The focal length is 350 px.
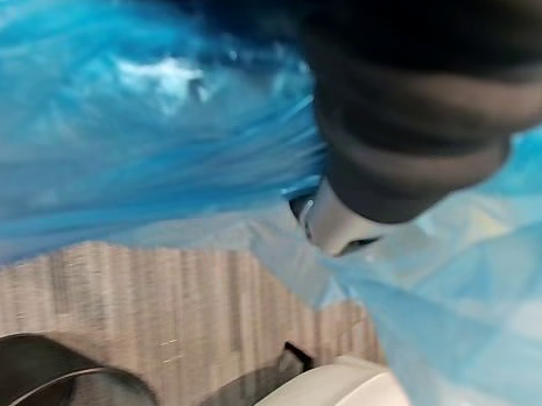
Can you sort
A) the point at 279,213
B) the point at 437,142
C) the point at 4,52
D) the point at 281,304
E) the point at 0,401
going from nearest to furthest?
1. the point at 437,142
2. the point at 4,52
3. the point at 279,213
4. the point at 0,401
5. the point at 281,304

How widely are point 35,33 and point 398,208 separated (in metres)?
0.09

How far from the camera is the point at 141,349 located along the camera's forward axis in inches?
26.49

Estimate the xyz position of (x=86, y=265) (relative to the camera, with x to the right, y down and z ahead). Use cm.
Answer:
(-30.2, 10.3, 59.5)

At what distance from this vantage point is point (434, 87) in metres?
0.06

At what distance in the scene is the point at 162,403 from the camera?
710 millimetres

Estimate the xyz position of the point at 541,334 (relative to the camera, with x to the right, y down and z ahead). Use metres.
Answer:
(0.119, 0.058, 0.147)

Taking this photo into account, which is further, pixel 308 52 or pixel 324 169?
pixel 324 169

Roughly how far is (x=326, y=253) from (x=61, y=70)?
8.6cm

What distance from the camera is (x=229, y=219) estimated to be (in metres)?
0.12

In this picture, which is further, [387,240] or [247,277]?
[247,277]

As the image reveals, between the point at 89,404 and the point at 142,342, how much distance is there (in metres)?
0.12

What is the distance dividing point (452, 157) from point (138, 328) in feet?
2.33

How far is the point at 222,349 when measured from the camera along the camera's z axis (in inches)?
32.43

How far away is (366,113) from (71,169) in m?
0.08

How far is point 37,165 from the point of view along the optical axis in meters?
0.10

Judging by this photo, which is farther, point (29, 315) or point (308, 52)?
point (29, 315)

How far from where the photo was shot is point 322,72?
0.06 metres

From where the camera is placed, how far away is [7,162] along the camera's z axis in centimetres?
9.5

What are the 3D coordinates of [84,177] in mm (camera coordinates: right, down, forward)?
(-51, -7, 100)

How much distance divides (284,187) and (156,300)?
2.171ft

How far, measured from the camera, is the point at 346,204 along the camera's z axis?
0.276ft

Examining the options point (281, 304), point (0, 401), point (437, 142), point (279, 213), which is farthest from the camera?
point (281, 304)
